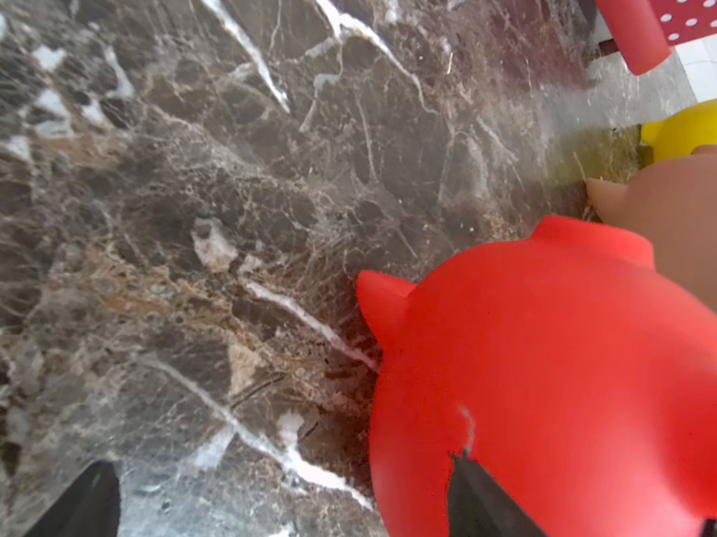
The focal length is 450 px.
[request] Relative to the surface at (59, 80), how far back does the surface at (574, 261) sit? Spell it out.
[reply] four centimetres
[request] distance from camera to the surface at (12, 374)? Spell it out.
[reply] nine centimetres
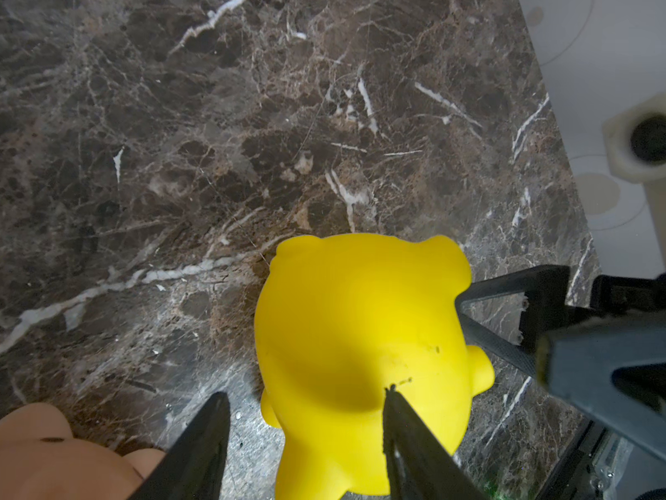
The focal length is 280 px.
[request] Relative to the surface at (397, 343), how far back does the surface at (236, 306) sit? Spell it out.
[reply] seven centimetres
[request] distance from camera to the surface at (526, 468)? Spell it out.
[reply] thirty-one centimetres
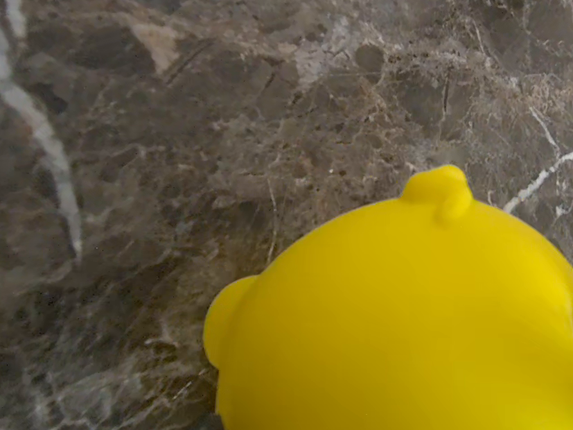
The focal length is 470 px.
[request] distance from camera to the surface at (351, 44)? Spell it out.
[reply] twenty centimetres
